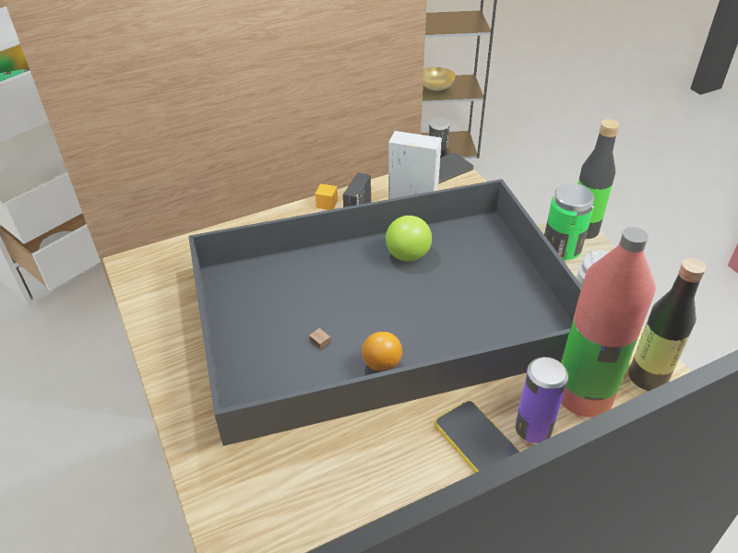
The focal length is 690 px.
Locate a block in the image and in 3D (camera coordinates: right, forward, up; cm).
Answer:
(319, 338), at (-8.0, 111.8, -10.1)

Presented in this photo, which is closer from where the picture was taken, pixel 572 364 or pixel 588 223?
pixel 572 364

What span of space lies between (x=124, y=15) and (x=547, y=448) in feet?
3.42

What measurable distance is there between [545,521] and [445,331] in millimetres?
460

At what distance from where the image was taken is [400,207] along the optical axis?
4.277 ft

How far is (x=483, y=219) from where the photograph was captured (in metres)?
1.36

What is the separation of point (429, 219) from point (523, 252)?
0.19 meters

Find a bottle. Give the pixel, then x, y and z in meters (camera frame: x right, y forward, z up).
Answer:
[600,173], at (0.407, 1.217, 0.181)

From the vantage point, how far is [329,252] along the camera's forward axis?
1293 mm

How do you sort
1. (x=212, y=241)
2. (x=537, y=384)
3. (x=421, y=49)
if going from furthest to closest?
(x=421, y=49) > (x=212, y=241) > (x=537, y=384)

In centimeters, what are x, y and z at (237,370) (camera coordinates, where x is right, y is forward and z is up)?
(-20.7, 108.7, -14.7)

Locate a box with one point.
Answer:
(412, 164)

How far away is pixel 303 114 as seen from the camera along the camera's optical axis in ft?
4.96

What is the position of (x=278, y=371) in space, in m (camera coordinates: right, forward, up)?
(-0.142, 1.083, -0.150)

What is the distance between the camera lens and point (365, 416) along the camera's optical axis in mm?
1023

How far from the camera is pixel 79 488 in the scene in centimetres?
176.5

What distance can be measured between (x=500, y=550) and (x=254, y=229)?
73.1cm

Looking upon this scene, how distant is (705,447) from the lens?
80.6 cm

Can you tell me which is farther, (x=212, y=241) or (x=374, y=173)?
(x=374, y=173)

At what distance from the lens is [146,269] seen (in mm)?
1268

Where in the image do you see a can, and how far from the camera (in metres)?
(541,399), 0.913 metres
